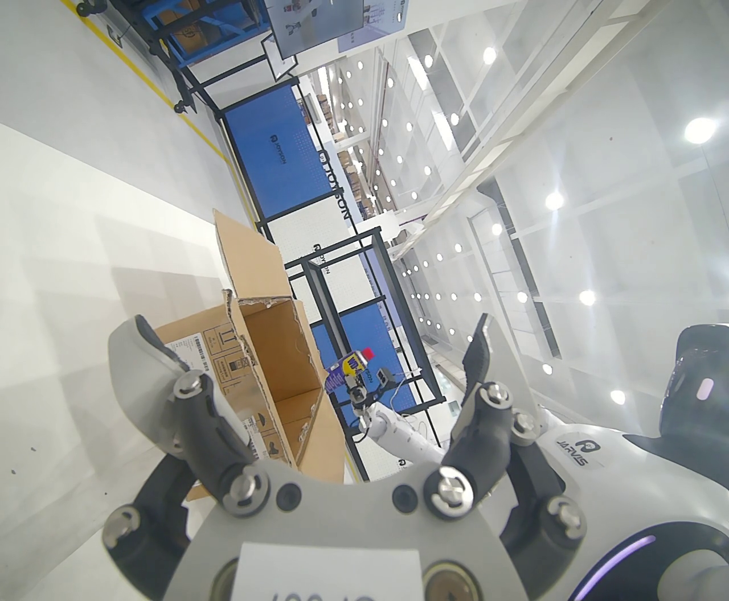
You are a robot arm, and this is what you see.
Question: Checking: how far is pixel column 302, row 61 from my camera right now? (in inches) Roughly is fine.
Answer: 117 in.

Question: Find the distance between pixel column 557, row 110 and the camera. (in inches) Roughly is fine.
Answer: 140 in.

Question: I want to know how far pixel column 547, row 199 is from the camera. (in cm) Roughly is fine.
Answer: 413 cm.

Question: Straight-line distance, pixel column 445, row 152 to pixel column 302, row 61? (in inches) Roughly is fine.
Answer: 117 in.

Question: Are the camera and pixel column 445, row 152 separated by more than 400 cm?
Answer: Yes.

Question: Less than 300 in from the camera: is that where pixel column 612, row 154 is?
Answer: Yes.

